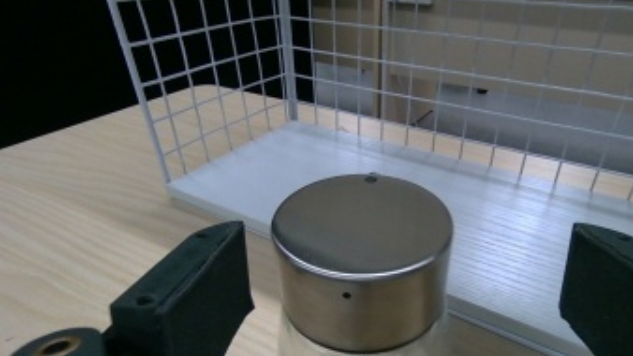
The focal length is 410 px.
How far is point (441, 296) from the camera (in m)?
0.11
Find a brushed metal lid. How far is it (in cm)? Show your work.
Position in the image: (362, 227)
Opposite edges: (279, 263), (446, 263)
Span in the image = 446 − 279 = 167 px
Actual span ≈ 4.3 cm
Distance from the camera = focal length × actual span / span in the image = 410 × 4.3 / 167 = 10.6 cm
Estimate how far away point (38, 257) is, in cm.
26.4
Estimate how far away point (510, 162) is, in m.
0.37
